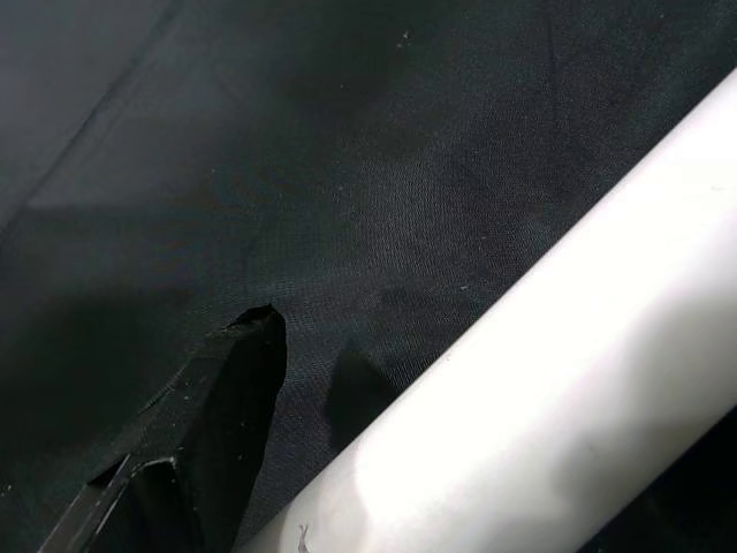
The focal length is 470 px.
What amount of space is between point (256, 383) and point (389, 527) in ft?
0.111

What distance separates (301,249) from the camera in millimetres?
135

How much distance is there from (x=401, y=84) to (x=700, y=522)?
0.125 meters

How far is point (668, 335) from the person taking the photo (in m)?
0.065

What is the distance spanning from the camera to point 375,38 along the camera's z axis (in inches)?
5.82

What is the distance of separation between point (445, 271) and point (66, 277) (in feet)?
0.424

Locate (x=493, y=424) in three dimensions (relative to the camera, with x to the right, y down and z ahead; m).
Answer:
(0.020, 0.024, 0.072)

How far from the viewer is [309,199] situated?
0.139m

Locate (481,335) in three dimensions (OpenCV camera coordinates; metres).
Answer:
(0.020, 0.012, 0.083)

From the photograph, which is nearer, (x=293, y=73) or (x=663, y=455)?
(x=663, y=455)

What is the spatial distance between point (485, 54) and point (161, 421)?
4.87 inches

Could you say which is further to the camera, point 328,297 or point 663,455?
point 328,297

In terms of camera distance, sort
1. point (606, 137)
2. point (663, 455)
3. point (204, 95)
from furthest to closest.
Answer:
point (204, 95) → point (606, 137) → point (663, 455)

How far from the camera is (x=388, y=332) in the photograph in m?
0.119

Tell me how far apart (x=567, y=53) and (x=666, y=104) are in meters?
0.029

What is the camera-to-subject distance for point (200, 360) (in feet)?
0.250

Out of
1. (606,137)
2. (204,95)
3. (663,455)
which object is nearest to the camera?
(663,455)

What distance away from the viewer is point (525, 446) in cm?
6.9

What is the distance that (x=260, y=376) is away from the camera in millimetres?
88

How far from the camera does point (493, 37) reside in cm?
13.3

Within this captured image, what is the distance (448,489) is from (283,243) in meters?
0.086

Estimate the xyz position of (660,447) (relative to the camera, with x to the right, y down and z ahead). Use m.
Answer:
(0.042, 0.025, 0.066)
